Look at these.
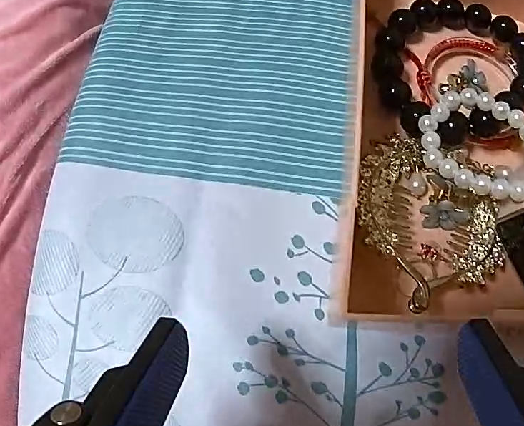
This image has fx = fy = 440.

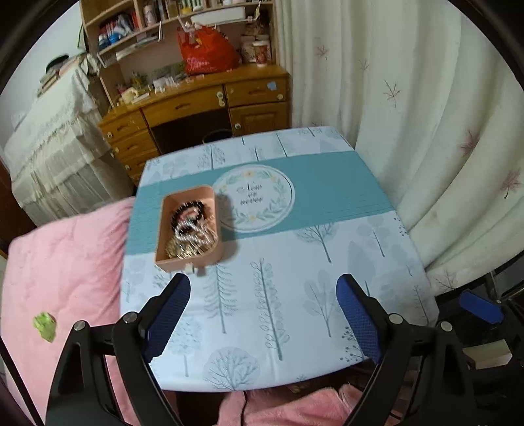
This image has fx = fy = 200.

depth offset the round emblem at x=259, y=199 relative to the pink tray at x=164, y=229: 6.2 centimeters
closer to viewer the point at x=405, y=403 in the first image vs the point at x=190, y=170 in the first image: the point at x=405, y=403 in the first image
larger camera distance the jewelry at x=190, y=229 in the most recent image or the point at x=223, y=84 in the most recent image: the point at x=223, y=84 in the most recent image
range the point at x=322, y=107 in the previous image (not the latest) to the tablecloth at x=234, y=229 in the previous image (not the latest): 6.7 centimeters
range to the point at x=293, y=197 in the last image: 45.3 centimeters
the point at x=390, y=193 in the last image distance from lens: 44.6 centimeters
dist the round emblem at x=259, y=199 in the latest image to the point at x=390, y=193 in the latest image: 34.5 centimeters
